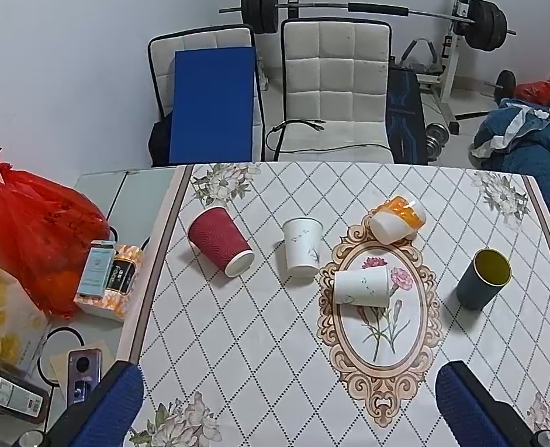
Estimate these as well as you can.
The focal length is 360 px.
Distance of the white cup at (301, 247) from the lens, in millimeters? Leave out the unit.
609
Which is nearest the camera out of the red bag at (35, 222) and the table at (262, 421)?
table
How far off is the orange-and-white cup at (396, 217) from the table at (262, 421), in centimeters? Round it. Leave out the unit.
42
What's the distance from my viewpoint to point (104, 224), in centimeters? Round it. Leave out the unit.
70
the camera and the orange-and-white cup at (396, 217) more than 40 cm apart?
Yep
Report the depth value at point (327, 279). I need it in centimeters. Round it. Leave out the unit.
63
